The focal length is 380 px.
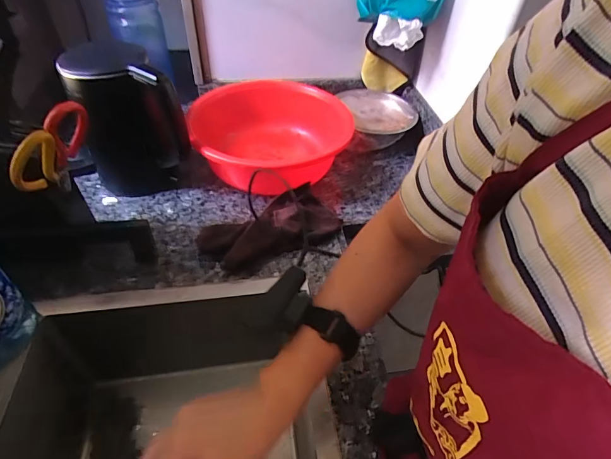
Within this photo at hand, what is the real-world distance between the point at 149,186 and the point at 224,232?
21.0 cm

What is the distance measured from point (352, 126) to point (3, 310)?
676 millimetres

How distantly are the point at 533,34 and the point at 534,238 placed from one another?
0.397 ft

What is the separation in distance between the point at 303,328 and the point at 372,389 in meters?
0.184

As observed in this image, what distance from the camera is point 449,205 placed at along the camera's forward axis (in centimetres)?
28.9

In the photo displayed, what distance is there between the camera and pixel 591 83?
0.172 meters

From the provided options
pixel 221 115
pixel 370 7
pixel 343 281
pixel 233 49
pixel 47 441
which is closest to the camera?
pixel 343 281

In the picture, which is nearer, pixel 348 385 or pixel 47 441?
pixel 348 385

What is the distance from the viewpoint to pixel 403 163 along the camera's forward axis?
805 mm

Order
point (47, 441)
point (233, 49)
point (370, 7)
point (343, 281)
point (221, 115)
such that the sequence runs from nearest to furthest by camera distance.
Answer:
point (343, 281), point (47, 441), point (370, 7), point (221, 115), point (233, 49)

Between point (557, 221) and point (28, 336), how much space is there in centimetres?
60.0

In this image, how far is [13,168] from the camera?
1.304ft

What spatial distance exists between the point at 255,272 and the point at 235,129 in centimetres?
35.9

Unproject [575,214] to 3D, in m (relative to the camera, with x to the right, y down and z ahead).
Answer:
(0.120, -0.007, 0.167)

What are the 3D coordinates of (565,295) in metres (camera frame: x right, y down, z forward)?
(0.114, 0.029, 0.164)

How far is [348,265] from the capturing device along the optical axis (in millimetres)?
366

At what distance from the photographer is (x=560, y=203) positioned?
17.4 cm

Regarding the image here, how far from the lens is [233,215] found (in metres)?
0.670

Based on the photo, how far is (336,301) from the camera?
35.5cm

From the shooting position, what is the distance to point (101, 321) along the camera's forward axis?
0.626 meters

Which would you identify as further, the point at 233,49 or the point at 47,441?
the point at 233,49

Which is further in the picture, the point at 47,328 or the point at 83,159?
the point at 83,159

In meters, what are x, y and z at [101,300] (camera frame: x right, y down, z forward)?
(-0.291, 0.101, 0.535)
